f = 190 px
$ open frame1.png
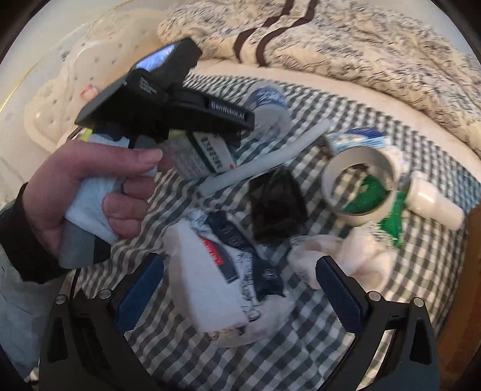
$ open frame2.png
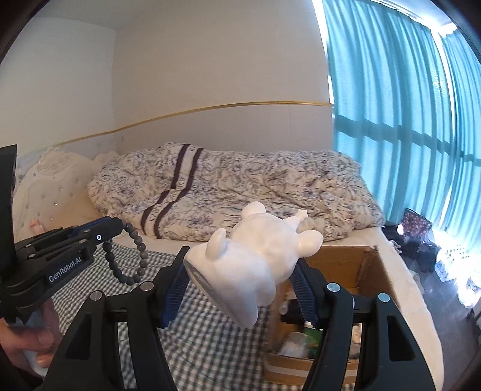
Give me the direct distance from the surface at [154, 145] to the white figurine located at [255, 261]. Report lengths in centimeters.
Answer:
171 cm
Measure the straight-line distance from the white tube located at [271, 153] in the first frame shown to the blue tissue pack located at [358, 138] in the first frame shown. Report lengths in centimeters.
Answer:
12 cm
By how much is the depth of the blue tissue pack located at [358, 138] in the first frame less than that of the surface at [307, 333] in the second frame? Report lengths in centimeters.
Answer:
10 cm
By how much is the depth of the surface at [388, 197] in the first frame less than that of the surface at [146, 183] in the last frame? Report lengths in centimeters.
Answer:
89 cm
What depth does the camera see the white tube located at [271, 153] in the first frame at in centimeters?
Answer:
24 cm
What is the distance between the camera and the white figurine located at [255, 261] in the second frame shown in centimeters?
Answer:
9 cm
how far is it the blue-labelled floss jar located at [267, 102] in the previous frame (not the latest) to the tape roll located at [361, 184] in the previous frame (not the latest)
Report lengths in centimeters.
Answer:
16 cm
